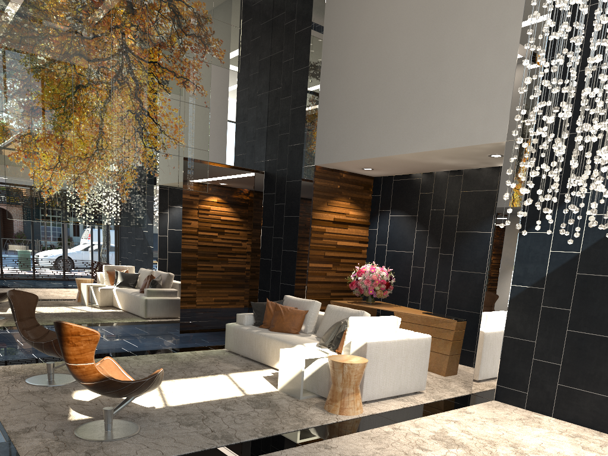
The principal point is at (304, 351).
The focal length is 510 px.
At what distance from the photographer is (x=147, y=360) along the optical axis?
6480 millimetres

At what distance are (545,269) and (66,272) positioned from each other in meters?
6.18

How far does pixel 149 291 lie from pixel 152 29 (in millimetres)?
3536

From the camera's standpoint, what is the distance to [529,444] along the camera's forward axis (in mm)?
4436

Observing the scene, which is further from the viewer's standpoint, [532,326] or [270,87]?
[270,87]

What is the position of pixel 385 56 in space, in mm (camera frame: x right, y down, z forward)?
(1054, -3828, 6660)

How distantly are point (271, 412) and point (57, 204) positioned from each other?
3.82 metres

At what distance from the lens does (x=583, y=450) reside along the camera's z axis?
14.3 feet

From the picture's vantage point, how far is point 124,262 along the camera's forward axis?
25.4 feet

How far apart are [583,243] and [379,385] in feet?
7.85

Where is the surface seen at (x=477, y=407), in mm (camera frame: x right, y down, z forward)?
(1844, 597, 5455)

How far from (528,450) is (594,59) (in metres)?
2.89

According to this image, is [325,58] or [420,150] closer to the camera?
[420,150]

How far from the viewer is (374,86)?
6.83 m

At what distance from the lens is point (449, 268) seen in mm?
7626

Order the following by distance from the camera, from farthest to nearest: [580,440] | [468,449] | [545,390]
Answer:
1. [545,390]
2. [580,440]
3. [468,449]

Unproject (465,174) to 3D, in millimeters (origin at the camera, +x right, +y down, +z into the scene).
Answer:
(2303, -2516, 7314)

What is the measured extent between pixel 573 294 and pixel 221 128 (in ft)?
19.6

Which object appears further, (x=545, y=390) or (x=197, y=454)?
(x=545, y=390)

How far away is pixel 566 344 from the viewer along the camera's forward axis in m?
5.11

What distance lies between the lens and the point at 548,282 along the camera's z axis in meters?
5.21

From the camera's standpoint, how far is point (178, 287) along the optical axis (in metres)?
8.35

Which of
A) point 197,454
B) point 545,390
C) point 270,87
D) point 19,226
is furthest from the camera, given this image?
point 270,87
